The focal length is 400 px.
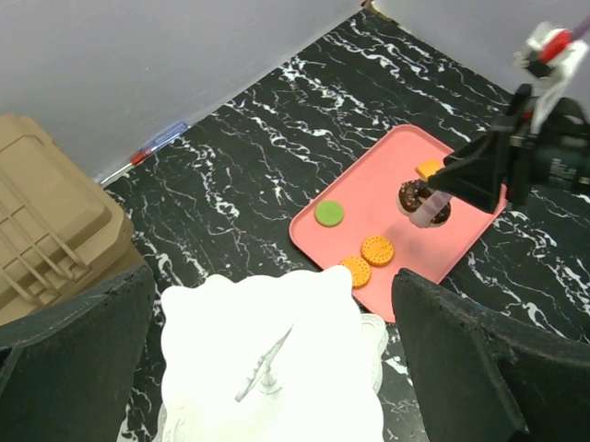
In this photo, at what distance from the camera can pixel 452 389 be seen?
100 millimetres

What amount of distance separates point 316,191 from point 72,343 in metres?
0.577

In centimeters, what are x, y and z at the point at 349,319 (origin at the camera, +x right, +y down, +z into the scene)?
(4.0, 7.3, 29.5)

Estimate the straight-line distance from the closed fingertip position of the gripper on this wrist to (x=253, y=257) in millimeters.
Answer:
457

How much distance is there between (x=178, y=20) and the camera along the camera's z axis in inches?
23.57

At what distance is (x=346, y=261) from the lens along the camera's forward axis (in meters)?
0.584

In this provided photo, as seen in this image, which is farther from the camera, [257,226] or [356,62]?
[356,62]

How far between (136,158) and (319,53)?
16.35 inches

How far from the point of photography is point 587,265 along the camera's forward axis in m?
0.594

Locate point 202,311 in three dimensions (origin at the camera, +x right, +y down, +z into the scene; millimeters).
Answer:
(-69, 68, 294)

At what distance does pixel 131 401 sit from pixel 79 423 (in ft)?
1.586

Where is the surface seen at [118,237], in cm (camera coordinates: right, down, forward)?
(-18.8, 1.7, 41.6)

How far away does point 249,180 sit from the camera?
66.5 cm

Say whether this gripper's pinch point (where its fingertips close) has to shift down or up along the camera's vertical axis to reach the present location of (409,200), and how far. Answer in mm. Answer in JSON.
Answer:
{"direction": "up", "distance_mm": 45}

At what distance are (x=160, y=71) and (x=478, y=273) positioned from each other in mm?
579

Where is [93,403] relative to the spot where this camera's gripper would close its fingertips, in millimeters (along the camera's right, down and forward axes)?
(-42, 27, -51)

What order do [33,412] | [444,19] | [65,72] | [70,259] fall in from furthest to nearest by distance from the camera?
[444,19] > [65,72] > [70,259] > [33,412]

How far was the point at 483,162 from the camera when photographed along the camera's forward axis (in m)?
0.392

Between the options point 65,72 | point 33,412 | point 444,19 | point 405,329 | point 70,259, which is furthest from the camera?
point 444,19

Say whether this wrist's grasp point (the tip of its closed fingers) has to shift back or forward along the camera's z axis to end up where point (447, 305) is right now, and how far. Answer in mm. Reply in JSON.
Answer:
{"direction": "back", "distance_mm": 45}

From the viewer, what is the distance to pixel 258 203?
645mm

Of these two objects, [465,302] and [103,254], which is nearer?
[465,302]

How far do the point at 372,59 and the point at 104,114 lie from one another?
1.682 ft

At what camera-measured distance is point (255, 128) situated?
0.717 metres

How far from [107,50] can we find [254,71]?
0.959 feet

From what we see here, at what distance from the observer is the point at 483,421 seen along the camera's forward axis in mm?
85

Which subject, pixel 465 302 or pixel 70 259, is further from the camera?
pixel 70 259
